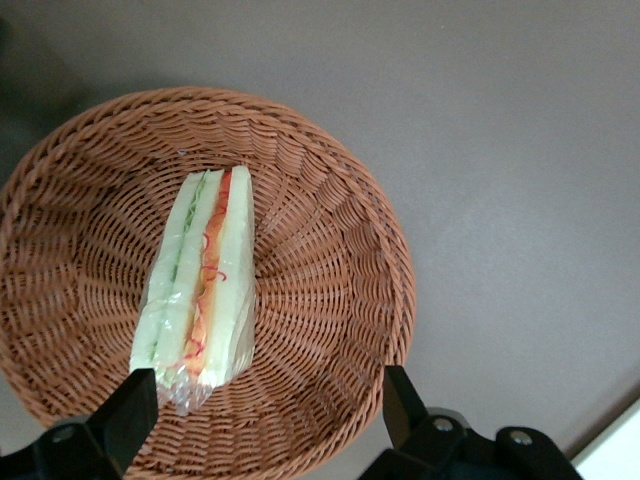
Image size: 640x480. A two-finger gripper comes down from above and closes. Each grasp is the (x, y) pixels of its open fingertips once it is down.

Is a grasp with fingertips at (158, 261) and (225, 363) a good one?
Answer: No

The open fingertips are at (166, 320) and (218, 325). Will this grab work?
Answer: No

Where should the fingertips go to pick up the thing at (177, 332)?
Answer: [[132, 321], [253, 305]]

